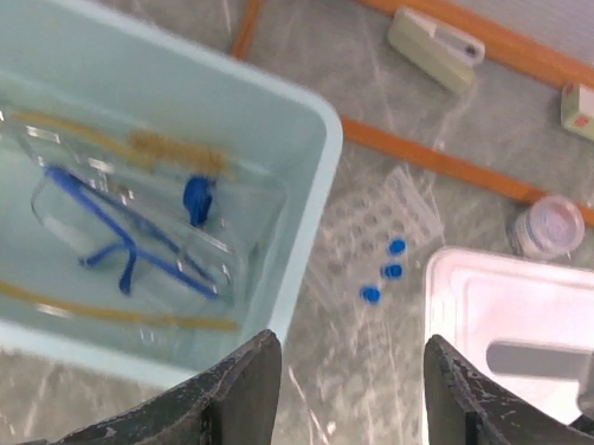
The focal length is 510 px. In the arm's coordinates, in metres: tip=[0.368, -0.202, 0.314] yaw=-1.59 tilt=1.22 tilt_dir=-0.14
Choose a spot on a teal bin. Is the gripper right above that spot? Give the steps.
Teal bin: pixel (86, 66)
Spot straight below the gripper: (245, 404)
Offset right in the picture: about -0.140 m
Offset up in the picture: about 0.220 m
Picture right, in the arm's axes = (cos(yaw), sin(yaw)) = (cos(-1.59), sin(-1.59)) = (-0.019, -1.000)
Picture up, in the arm's axes = (-sin(yaw), cos(yaw)) = (1.000, -0.019)
Move = offset right * picture right + offset up * picture up = -0.140 * (-0.019, -1.000) + 0.220 * (1.000, -0.019) = (0.223, 0.136) m
Goal = tip + move = (0.368, -0.202) + (0.223, 0.136) = (0.591, -0.066) m
Distance to move = sqrt(0.223^2 + 0.136^2) = 0.261 m
Lined up (within 0.02 m)? 0.261 >= 0.02, so no
